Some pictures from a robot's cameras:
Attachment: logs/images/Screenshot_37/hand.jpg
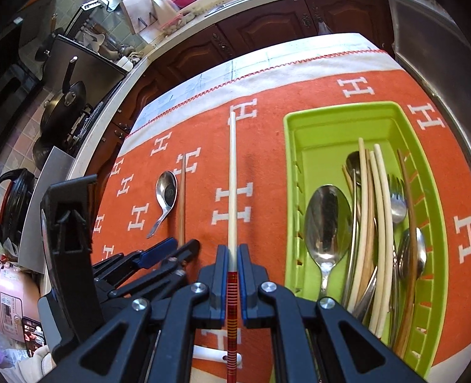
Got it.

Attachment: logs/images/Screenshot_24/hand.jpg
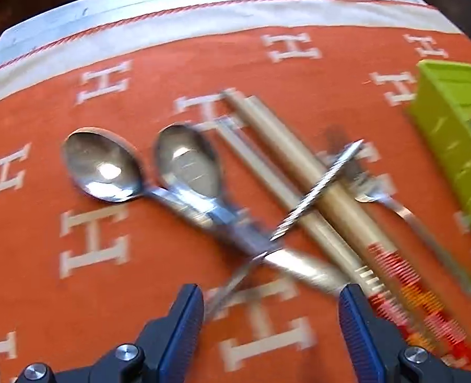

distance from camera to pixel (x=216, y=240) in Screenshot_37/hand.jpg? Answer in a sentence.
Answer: The distance from the camera to pixel (x=216, y=240) in Screenshot_37/hand.jpg comes out to 19.5 cm.
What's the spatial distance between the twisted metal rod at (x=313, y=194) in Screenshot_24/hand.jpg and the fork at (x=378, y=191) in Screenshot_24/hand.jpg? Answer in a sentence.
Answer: The fork at (x=378, y=191) in Screenshot_24/hand.jpg lies at a distance from the twisted metal rod at (x=313, y=194) in Screenshot_24/hand.jpg of about 4.8 cm.
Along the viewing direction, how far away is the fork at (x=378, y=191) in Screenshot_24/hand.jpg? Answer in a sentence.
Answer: The distance from the camera to the fork at (x=378, y=191) in Screenshot_24/hand.jpg is 19.6 cm.
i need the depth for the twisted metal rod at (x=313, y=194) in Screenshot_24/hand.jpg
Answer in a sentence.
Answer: Measured from the camera, the twisted metal rod at (x=313, y=194) in Screenshot_24/hand.jpg is 18.9 cm away.
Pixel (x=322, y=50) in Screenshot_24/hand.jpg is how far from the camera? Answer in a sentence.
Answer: From where the picture was taken, pixel (x=322, y=50) in Screenshot_24/hand.jpg is about 27.9 cm away.
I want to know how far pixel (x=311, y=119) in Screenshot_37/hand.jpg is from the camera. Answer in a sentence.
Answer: From where the picture was taken, pixel (x=311, y=119) in Screenshot_37/hand.jpg is about 15.9 cm away.
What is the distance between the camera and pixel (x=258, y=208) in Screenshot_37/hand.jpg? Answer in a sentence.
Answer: The estimated depth of pixel (x=258, y=208) in Screenshot_37/hand.jpg from the camera is 18.9 cm.
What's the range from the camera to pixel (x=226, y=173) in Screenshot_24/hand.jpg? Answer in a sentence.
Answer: Measured from the camera, pixel (x=226, y=173) in Screenshot_24/hand.jpg is 20.5 cm away.
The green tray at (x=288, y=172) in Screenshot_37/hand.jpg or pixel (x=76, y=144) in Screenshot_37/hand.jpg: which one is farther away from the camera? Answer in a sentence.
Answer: Of the green tray at (x=288, y=172) in Screenshot_37/hand.jpg and pixel (x=76, y=144) in Screenshot_37/hand.jpg, the more remote from the camera is pixel (x=76, y=144) in Screenshot_37/hand.jpg.
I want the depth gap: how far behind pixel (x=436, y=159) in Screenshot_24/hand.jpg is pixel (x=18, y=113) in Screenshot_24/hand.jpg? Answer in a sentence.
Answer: The difference in camera distance, pixel (x=18, y=113) in Screenshot_24/hand.jpg minus pixel (x=436, y=159) in Screenshot_24/hand.jpg, is 3.4 cm.
